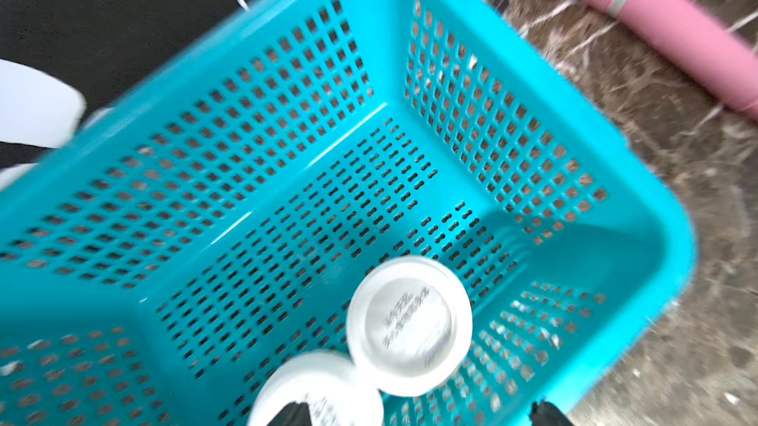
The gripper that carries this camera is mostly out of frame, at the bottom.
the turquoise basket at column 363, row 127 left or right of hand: Left
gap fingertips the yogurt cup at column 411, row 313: 8.4 cm
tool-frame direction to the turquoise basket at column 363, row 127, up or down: Up
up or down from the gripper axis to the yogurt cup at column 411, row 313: Down
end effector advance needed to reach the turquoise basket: 22.9 cm
